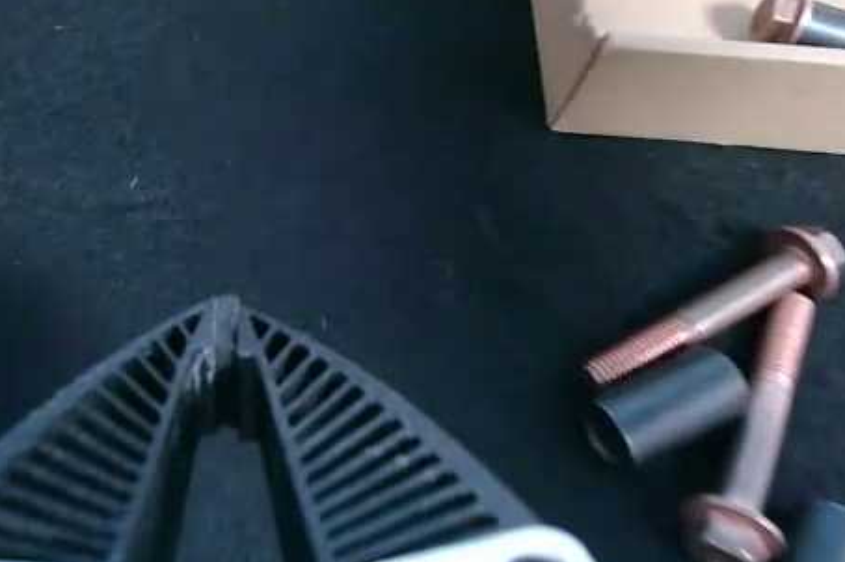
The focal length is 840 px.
Depth of the sleeve from the viewer? Tell me briefly. 7.2in.
Tell me the actual length of the sleeve. Tell me briefly. Probably 1.4in.
What's the camera's distance to the bolts? Tell me briefly. Close to 7.9in.
